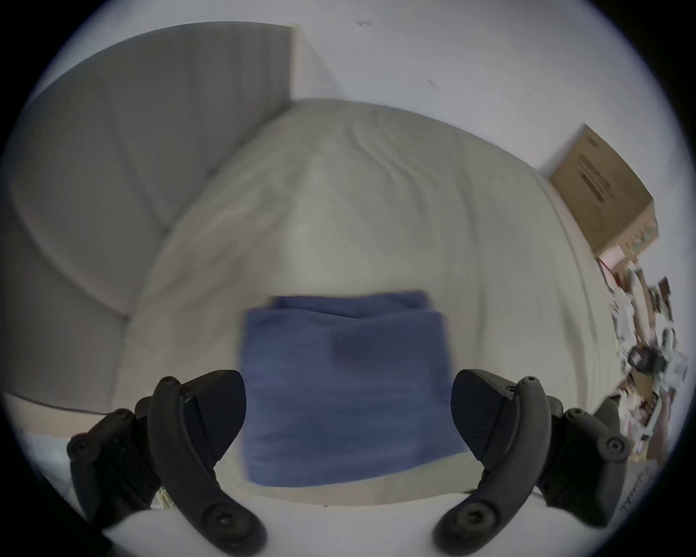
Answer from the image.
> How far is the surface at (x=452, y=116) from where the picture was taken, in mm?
674 mm.
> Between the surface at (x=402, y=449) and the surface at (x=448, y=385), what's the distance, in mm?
95 mm.
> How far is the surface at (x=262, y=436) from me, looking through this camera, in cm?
16.2 cm.
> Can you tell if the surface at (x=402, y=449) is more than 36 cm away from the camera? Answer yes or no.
No.
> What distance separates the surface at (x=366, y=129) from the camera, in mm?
527 mm.
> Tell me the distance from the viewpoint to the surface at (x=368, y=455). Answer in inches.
6.5 in.
